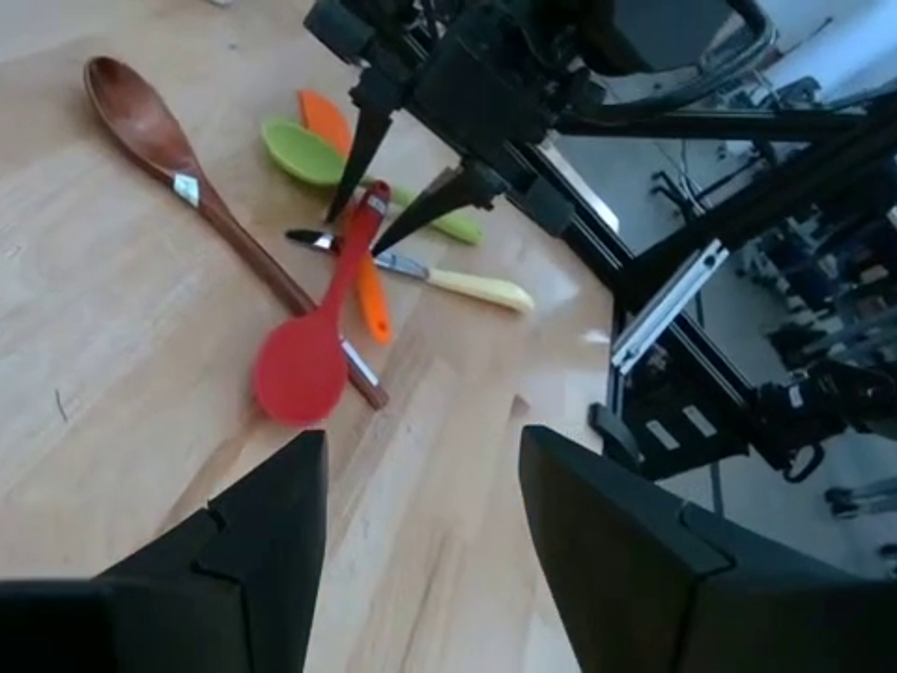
- If this photo were flipped horizontally, which side would the green spatula near (303,152) be on, right or left?
- right
- Hand placement for shoving the cream-handled knife near (498,290) toward the gripper: left or right side of it, from the camera's view?
- right
- With one ping from a sonar on the camera, would it pick up the echo off the cream-handled knife near (498,290) before the one off the red spoon near (303,361)?
- no
- If the cream-handled knife near (498,290) tows the red spoon near (303,361) behind it, which way is the pair heading in the image, left or right?
- right
- If we cropped this photo down to only its right half, would the red spoon near (303,361) still be in it?
- no
- If the rule is 'grab the red spoon near (303,361) unless it is closer to the camera than the cream-handled knife near (498,290)', should the red spoon near (303,361) be grabbed?
- no
